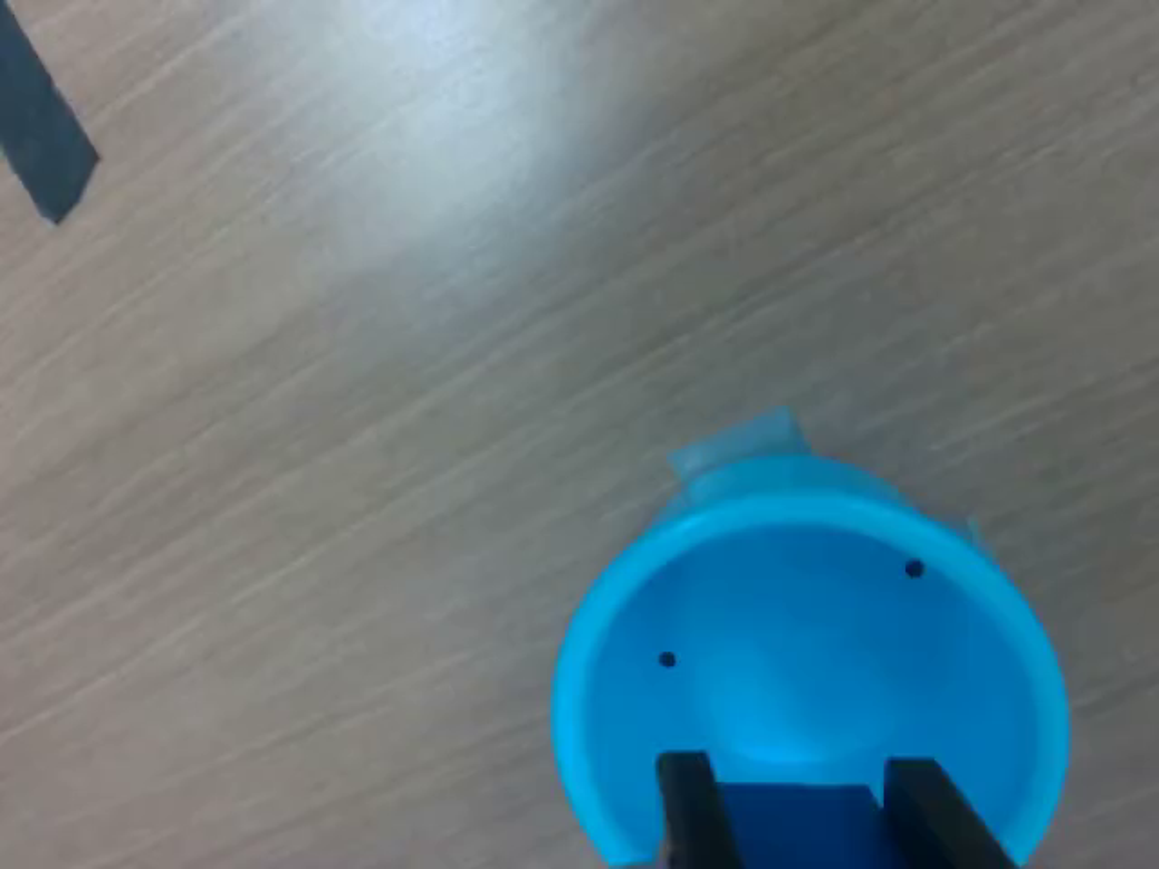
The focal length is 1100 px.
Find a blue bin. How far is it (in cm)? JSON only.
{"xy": [799, 629], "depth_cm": 28.6}
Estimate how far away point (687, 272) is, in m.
0.278
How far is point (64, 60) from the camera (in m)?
0.291
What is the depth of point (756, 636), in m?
0.289
